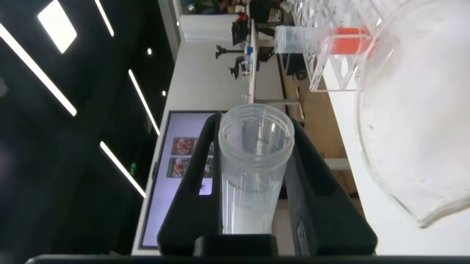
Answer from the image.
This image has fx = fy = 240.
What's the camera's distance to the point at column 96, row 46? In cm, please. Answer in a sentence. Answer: In camera coordinates, the point at column 96, row 46 has a depth of 417.3 cm.
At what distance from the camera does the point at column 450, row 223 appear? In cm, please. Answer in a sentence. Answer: The point at column 450, row 223 lies at roughly 18.8 cm from the camera.
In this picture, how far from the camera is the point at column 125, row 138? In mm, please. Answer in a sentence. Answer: The point at column 125, row 138 is at a depth of 4906 mm.
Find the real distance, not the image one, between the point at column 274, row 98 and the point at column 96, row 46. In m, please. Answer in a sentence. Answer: The segment joining the point at column 274, row 98 and the point at column 96, row 46 has a length of 3.311 m.
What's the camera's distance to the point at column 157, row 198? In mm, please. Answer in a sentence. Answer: In camera coordinates, the point at column 157, row 198 has a depth of 2873 mm.
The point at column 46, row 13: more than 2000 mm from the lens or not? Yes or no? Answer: Yes.
